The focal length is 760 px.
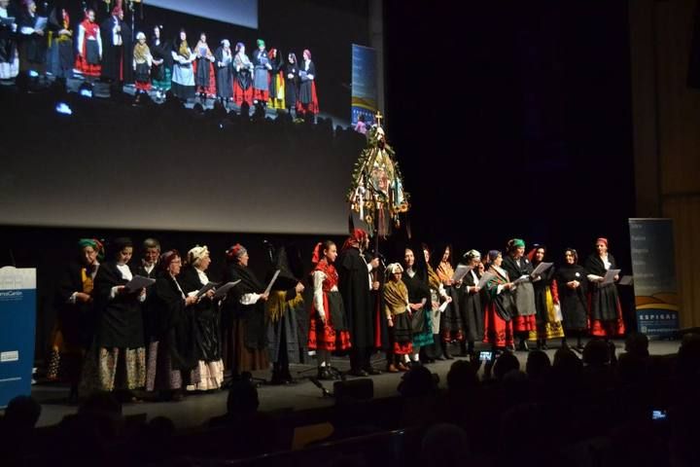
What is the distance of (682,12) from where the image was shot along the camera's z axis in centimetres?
1005

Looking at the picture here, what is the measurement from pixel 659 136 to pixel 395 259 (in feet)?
13.6

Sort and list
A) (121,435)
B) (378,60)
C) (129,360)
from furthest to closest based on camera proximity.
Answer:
(378,60), (129,360), (121,435)

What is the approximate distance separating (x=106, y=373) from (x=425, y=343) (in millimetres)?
3364

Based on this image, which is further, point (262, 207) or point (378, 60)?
point (378, 60)

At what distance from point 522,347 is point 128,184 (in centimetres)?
492

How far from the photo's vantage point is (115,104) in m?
7.27

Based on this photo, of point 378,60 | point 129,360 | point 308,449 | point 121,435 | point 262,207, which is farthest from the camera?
point 378,60

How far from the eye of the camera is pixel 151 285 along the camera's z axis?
5.89 meters

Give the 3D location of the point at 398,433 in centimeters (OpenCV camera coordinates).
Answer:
(14, 58, 219)

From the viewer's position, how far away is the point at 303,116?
8867mm

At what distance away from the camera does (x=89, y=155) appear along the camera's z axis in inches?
281

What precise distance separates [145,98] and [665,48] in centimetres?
695

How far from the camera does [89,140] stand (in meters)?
7.14

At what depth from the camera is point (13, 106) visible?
6.65m

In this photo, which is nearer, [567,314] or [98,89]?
[98,89]

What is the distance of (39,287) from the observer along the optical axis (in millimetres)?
7152

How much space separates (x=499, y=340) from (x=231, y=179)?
11.2 feet

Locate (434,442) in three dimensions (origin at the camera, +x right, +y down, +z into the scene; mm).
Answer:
(222, 551, 2002)

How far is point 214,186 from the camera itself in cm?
803

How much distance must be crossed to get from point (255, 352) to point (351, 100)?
4.05 meters

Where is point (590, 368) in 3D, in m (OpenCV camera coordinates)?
(1.18, 0.66, 3.71)

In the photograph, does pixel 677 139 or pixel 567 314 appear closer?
pixel 567 314
